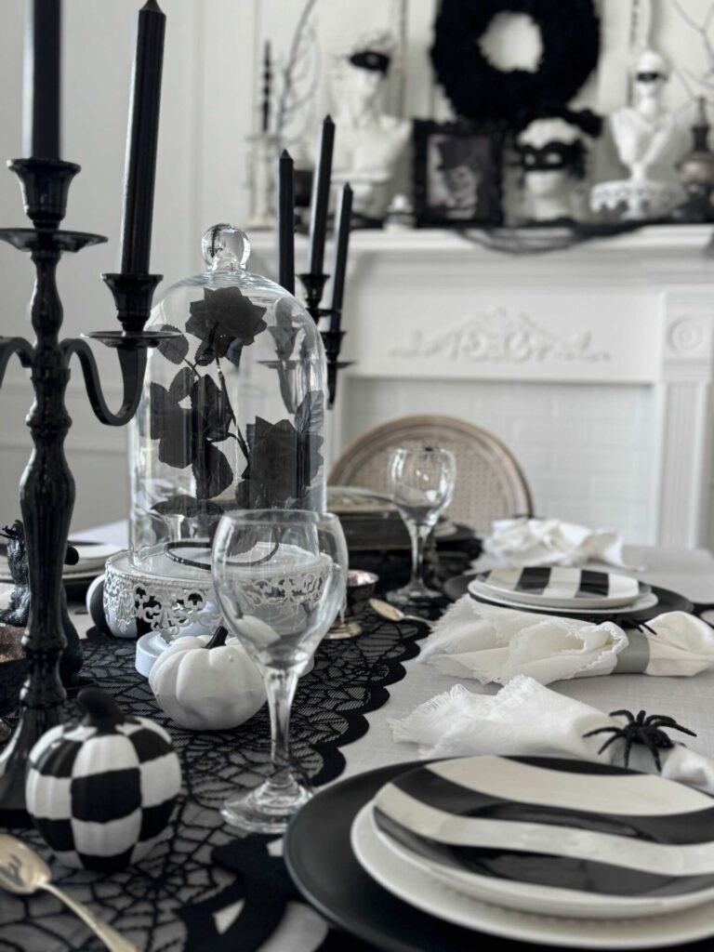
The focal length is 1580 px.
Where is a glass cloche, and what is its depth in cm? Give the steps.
Position in the image: (224, 410)
Edges: (184, 576), (246, 239)
Apparent span = √((246 - 184)² + (576 - 239)²) = 343 px
Real span ≈ 32.3 cm
Depth = focal length × real span / apparent span = 1580 × 32.3 / 343 = 148.8 cm
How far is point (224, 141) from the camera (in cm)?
378.2
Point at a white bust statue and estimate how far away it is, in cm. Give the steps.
Position in the image: (366, 124)
Edges: (363, 34), (368, 217)
Apparent span = √((368 - 363)² + (217 - 34)²) = 183 px
Real span ≈ 40.7 cm
Depth = focal length × real span / apparent span = 1580 × 40.7 / 183 = 351.4 cm
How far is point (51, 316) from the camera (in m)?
1.151
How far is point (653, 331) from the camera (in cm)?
349.3
